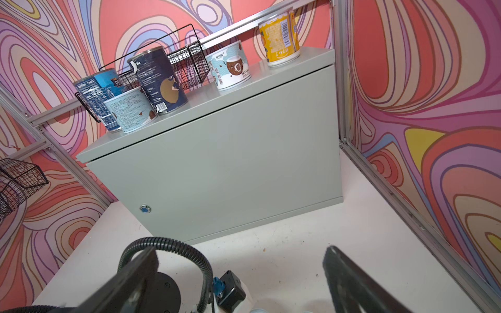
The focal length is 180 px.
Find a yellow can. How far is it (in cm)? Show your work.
Pixel: (277, 29)
Edges: (262, 42), (297, 33)
Span in the image = √((297 − 262)² + (42 − 33)²) = 36 px
Physical span ≈ 6.3 cm
Depth = focal length × physical span ÷ span in the image = 180 × 6.3 ÷ 36 = 31.5 cm
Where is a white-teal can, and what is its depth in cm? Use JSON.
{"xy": [129, 107], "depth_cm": 33.4}
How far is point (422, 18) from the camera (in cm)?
28.8
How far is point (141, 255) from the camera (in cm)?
7.9
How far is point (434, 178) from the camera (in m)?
0.349
